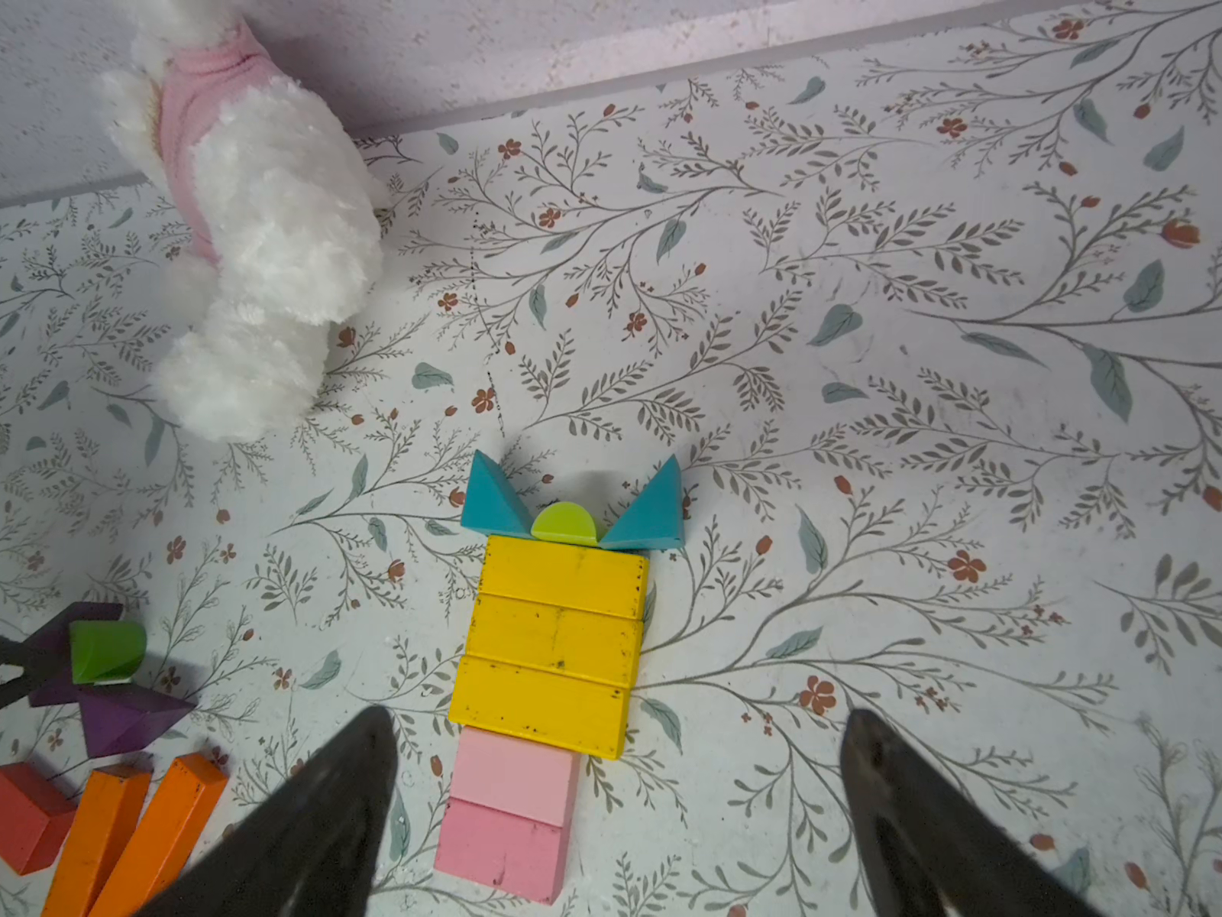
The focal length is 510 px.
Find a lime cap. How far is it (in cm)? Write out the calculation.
Position in the image: (566, 525)
Edges: (534, 519), (596, 526)
Apparent size = sqrt((596 - 534)^2 + (526 - 519)^2) = 62 px
Physical size ≈ 3.3 cm
Distance from the camera = focal length * physical size / apparent size = 510 * 3.3 / 62 = 27.1 cm
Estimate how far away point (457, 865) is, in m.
0.241
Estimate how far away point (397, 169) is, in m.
0.413
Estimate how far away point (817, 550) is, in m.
0.260
